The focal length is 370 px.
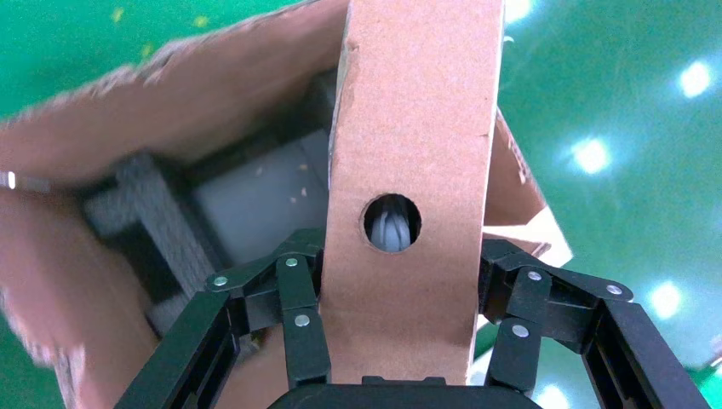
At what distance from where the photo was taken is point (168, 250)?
1.319 feet

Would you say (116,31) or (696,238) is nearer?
(116,31)

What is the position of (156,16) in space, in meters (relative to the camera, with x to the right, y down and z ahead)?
(-0.266, -0.246, 0.471)

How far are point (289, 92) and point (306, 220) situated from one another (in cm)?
17.0

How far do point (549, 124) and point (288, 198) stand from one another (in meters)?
0.425

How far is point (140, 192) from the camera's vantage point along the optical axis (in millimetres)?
396

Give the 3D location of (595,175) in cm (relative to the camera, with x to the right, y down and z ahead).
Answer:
(38.1, -5.4, 60.6)

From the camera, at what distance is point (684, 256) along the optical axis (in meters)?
0.642

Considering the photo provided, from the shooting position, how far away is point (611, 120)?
0.612m

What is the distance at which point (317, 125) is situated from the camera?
51.2cm

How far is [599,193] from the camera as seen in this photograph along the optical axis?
60.8 centimetres

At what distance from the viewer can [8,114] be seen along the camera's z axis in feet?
1.422

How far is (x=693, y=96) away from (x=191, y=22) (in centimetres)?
82.0

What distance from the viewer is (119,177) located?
392mm

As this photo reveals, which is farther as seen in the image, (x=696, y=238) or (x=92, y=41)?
(x=696, y=238)

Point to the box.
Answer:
(408, 154)

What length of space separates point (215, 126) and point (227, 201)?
108 mm

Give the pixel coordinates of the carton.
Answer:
[197,103]
